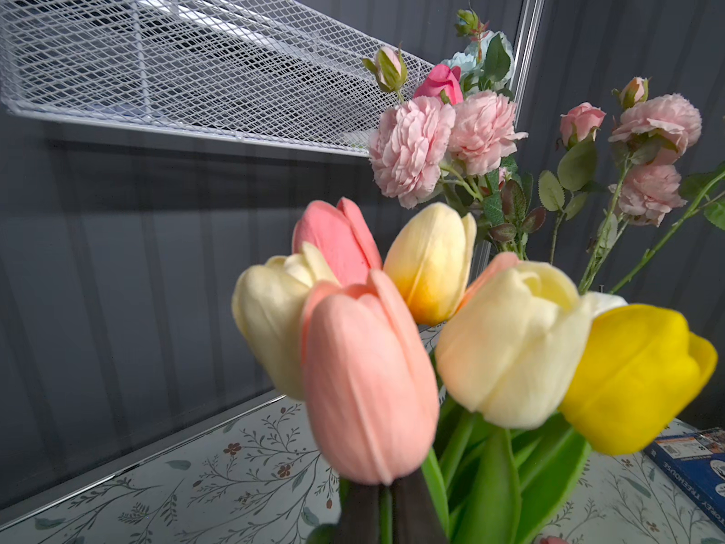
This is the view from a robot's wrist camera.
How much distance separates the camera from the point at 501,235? 29.6 cm
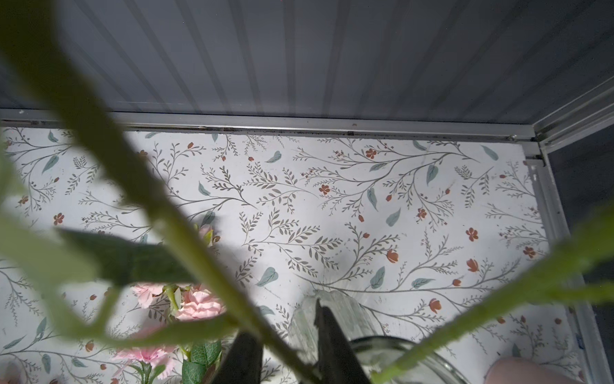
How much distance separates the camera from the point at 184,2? 21.7 cm
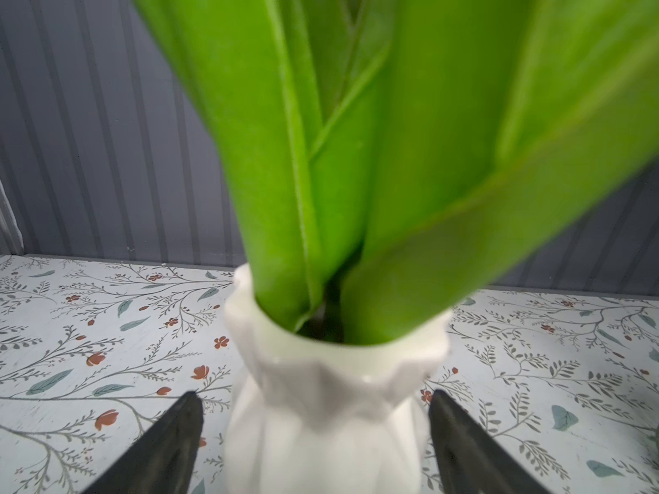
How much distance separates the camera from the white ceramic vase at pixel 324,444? 5.7 cm
